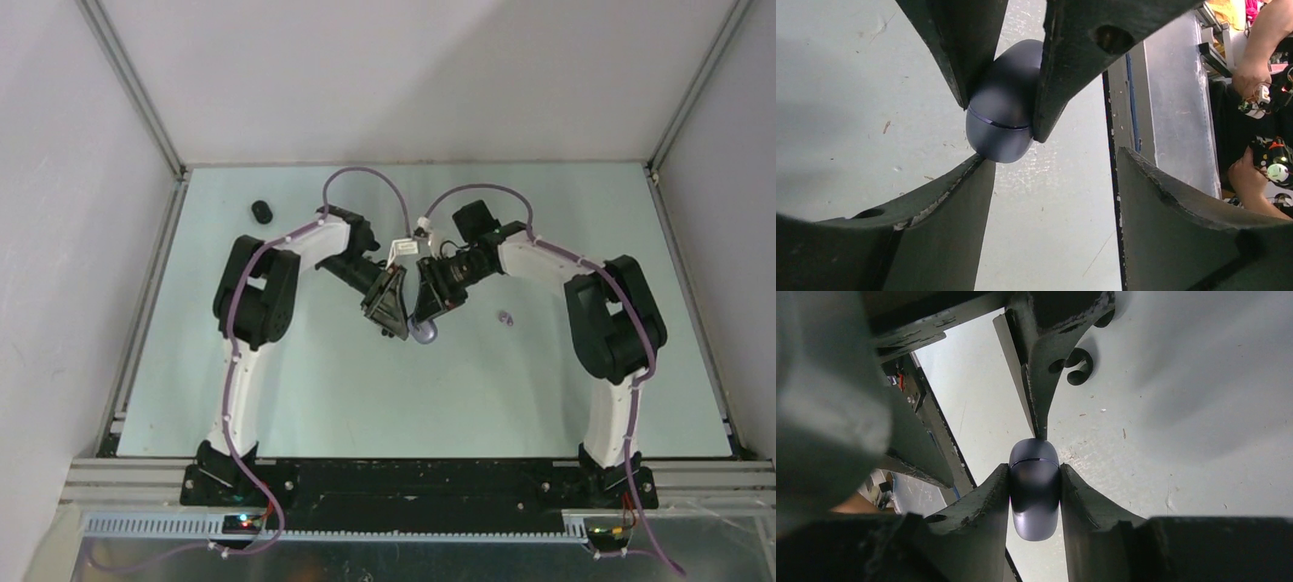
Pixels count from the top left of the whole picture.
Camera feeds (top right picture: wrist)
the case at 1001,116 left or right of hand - Left
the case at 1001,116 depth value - 11 cm
